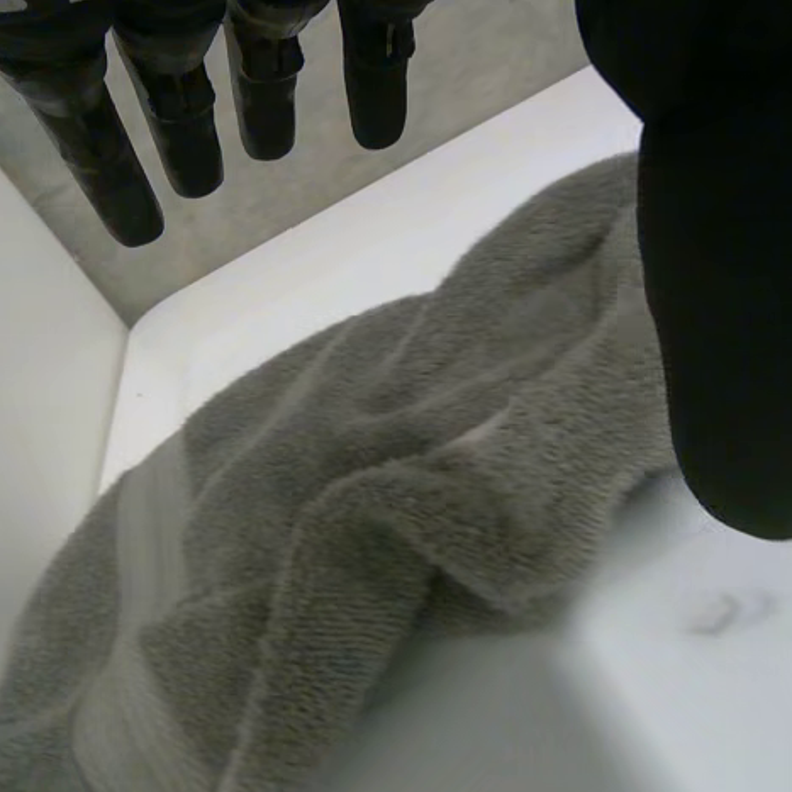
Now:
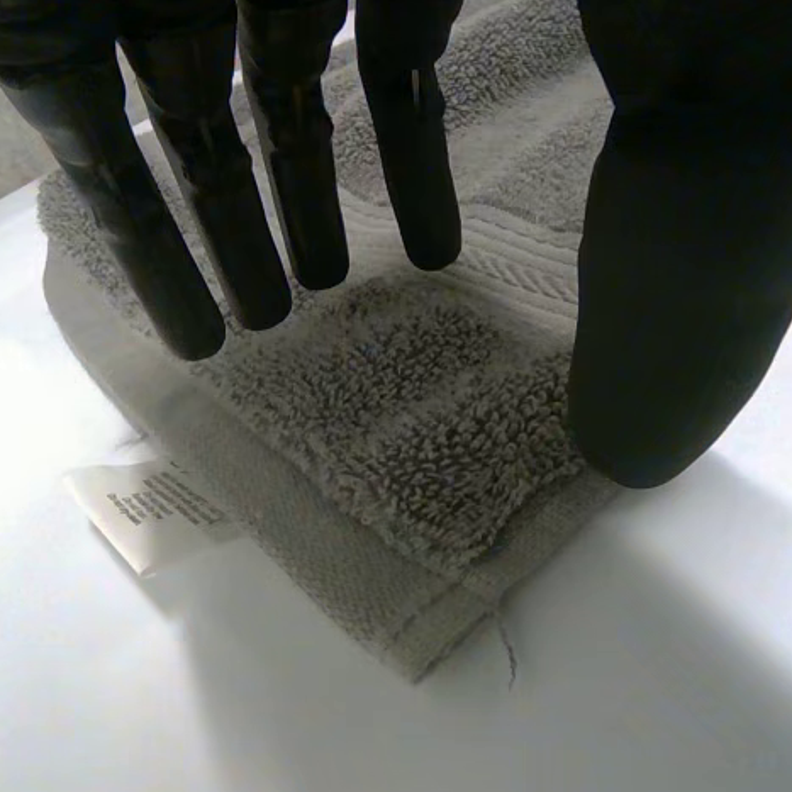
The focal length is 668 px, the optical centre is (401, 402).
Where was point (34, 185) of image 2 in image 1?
[329, 217]
